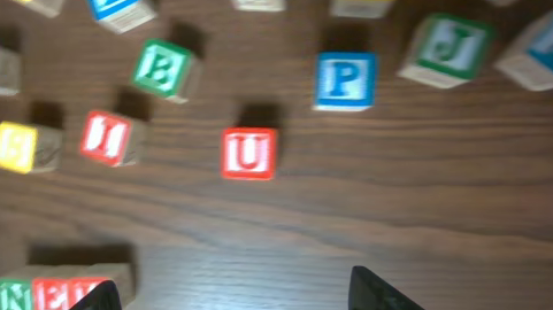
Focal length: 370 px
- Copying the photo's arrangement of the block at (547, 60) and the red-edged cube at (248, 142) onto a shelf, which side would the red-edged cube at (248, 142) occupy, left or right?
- Left.
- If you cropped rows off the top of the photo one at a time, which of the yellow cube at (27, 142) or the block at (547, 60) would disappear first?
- The block.
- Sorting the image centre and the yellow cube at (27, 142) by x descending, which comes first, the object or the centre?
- The centre.
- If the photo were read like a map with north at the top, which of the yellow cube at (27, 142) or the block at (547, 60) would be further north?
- The block.
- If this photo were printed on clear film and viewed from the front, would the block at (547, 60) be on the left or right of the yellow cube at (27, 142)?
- Right.
